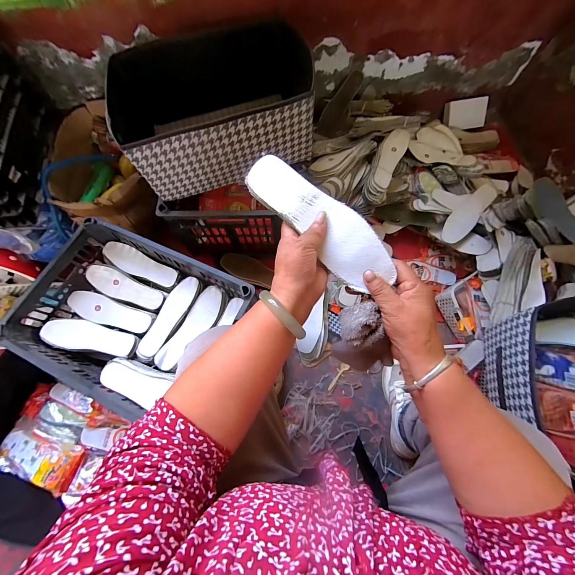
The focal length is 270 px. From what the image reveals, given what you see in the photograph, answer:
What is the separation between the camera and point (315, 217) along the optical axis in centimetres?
33.7

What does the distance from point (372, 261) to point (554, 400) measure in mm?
515

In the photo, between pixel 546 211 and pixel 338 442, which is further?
pixel 546 211

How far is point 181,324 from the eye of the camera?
680 millimetres

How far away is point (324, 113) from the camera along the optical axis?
37.07 inches

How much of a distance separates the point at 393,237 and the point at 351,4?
0.668 m

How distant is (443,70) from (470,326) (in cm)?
92.2

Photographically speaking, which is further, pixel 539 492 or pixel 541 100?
pixel 541 100

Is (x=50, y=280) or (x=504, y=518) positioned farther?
(x=50, y=280)

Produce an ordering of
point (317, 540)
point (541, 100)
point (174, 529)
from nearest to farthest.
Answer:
point (174, 529) → point (317, 540) → point (541, 100)

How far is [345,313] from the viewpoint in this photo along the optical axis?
0.317 m

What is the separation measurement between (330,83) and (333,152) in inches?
12.73

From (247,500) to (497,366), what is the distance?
23.94 inches

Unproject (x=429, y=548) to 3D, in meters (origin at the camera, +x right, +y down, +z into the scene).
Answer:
(0.124, 0.229, 0.234)

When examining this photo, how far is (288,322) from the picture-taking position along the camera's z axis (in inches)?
11.90

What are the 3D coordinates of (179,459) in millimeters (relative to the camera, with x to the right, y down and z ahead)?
(-99, 157, 244)

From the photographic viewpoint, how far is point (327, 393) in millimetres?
777

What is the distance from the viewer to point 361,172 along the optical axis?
2.698 feet

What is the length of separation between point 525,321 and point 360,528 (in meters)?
0.538

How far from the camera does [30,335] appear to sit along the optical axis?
0.641 meters

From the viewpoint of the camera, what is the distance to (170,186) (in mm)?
639

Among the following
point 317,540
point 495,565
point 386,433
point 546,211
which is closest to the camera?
point 317,540

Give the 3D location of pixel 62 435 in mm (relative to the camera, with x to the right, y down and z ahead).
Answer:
(-618, 408, 734)
